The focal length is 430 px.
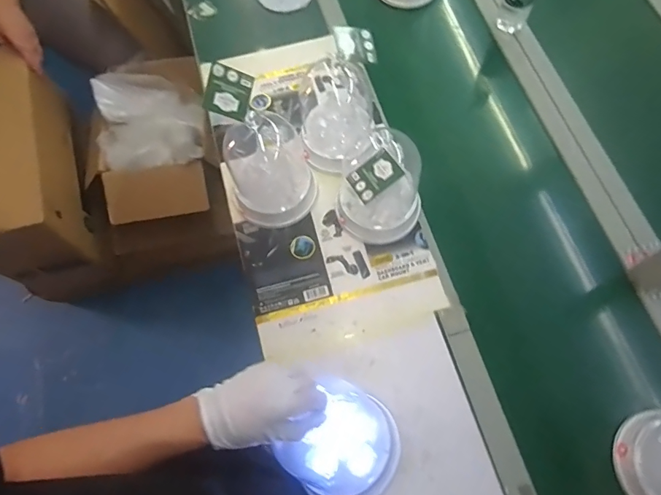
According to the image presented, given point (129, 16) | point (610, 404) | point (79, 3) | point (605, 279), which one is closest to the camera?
point (610, 404)

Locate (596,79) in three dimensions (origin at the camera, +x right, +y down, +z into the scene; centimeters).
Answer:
(68.0, -42.8, 108.4)

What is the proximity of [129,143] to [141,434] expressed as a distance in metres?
1.02

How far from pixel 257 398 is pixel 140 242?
1.10 m

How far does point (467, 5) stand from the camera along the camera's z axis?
1009 millimetres

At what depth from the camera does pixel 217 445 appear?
44.7 centimetres

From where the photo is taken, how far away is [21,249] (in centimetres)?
104.1

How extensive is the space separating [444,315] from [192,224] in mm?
937

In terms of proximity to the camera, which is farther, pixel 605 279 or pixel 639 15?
pixel 639 15

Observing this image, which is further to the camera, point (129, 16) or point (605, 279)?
point (129, 16)

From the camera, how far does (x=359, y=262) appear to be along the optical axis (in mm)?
770

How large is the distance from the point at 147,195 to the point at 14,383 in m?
0.86

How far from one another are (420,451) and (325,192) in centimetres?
47.3

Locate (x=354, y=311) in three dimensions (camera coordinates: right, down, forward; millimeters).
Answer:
(42, 112, 741)

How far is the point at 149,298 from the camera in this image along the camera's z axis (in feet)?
4.87

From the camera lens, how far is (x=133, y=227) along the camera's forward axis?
1383mm

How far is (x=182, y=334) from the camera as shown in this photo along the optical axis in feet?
4.99

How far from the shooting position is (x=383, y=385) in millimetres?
692

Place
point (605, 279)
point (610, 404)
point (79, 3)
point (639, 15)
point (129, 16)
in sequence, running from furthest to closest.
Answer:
point (79, 3)
point (129, 16)
point (639, 15)
point (605, 279)
point (610, 404)

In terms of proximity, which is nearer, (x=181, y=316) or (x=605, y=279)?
(x=605, y=279)

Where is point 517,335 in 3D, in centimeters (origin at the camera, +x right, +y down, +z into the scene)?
(40.1, 19.0, 90.3)

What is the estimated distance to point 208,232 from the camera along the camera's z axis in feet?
4.62

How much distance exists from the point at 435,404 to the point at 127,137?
42.83 inches
